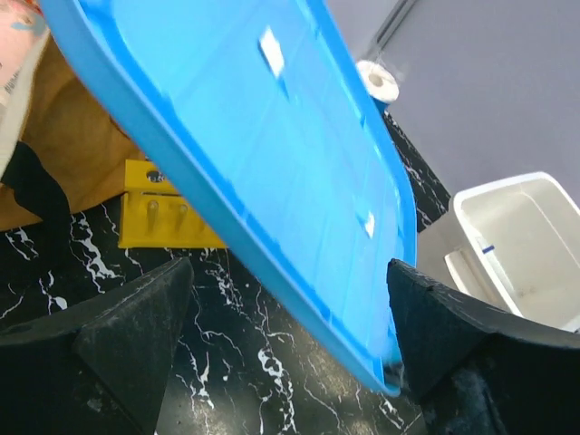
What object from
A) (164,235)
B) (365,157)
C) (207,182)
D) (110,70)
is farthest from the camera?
(164,235)

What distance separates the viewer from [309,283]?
8.08 inches

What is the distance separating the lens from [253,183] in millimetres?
176

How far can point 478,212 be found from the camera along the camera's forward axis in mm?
707

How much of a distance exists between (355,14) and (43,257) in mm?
753

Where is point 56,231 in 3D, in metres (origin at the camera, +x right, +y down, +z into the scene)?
(-0.242, 0.011, 0.361)

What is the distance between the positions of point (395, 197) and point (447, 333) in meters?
0.31

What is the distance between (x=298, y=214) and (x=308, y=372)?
0.35 m

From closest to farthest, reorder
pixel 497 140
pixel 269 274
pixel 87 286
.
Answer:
pixel 269 274 < pixel 87 286 < pixel 497 140

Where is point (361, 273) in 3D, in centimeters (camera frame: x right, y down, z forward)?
(5.3, 4.0, 26.9)

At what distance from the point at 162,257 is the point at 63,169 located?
162 millimetres

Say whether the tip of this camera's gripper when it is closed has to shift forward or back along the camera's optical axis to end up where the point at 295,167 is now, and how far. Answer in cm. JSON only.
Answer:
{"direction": "forward", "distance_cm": 6.6}

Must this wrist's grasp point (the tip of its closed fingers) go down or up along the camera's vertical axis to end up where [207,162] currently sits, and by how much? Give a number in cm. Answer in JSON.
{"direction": "up", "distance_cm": 4.4}

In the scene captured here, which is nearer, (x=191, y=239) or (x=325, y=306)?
(x=325, y=306)

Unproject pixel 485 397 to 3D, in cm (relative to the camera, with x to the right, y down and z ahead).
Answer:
(4.1, 3.7, 7.4)

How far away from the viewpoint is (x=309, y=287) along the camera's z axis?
8.04 inches

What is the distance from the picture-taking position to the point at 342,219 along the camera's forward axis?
258 mm

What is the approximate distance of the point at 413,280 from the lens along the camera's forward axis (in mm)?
117

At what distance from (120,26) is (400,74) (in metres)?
0.88

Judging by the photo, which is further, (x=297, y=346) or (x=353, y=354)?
(x=297, y=346)

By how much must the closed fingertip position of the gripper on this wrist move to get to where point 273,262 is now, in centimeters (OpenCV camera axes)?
(-0.7, 0.0, 1.7)

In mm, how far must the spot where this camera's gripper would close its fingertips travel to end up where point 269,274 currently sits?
26

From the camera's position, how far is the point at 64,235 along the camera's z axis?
1.198ft

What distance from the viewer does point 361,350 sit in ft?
0.81

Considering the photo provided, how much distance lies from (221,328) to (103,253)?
18.0 cm

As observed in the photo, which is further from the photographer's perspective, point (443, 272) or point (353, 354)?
point (443, 272)

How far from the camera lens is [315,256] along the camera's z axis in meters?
0.22
